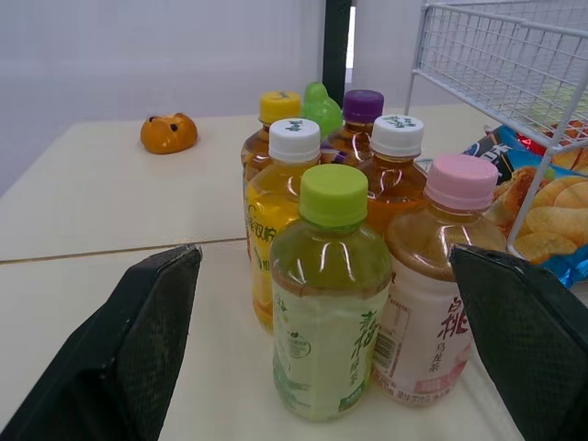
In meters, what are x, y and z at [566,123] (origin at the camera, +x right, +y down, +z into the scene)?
(0.135, -0.047, 0.178)

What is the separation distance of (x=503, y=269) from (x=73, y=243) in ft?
1.30

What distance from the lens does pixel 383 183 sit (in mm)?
218

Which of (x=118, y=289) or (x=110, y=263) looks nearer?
(x=118, y=289)

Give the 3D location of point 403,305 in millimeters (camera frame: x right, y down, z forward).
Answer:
(56, 45, 186)

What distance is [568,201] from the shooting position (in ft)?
0.85

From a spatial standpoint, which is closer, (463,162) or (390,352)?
(463,162)

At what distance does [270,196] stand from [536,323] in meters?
0.16

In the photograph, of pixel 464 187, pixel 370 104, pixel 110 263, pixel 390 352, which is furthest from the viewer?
pixel 110 263

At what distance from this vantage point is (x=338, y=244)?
16.1cm

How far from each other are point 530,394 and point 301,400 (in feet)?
0.51

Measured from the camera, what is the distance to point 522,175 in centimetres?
27.8

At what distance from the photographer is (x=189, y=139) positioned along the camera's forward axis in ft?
1.81

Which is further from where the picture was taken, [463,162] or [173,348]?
[463,162]

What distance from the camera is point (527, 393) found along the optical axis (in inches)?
2.75

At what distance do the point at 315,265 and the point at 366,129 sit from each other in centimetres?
14.6

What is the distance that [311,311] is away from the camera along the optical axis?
16.8 cm

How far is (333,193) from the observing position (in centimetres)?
14.9

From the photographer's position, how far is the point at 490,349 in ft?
0.27

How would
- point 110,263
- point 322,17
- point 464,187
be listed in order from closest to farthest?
point 464,187, point 110,263, point 322,17

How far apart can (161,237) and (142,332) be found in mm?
326

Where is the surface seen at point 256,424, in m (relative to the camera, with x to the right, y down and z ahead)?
(-0.024, 0.128, 0.222)

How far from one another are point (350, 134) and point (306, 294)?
0.15m
